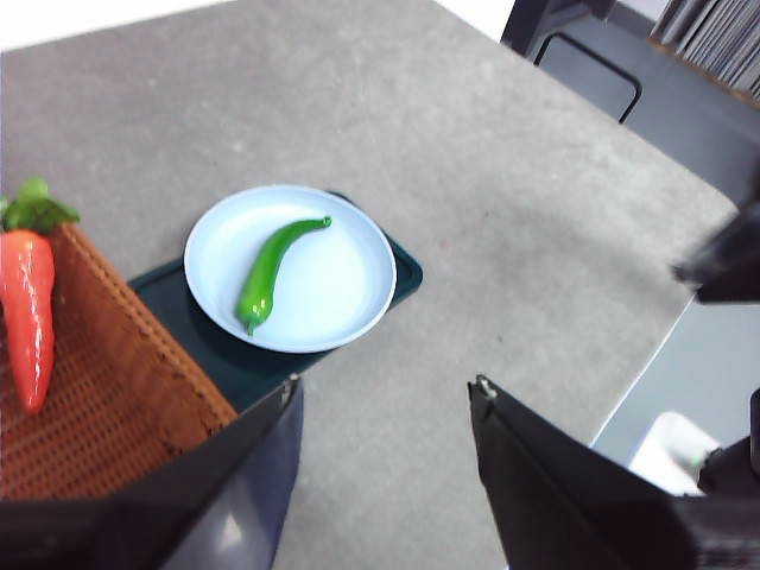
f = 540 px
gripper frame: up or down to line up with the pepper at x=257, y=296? Down
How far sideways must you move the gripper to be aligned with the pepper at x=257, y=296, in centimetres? 12.0 centimetres to the left
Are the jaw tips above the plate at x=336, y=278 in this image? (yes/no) No
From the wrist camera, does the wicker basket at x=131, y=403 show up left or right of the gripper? Left
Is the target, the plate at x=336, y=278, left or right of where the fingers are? Left
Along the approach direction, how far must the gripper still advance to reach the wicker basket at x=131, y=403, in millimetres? 245 millimetres
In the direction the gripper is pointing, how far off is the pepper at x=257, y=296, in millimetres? 340 millimetres
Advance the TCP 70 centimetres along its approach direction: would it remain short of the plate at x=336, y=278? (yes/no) No
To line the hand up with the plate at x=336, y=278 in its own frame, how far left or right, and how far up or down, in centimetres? 5.3 centimetres to the left; 11.3 centimetres down
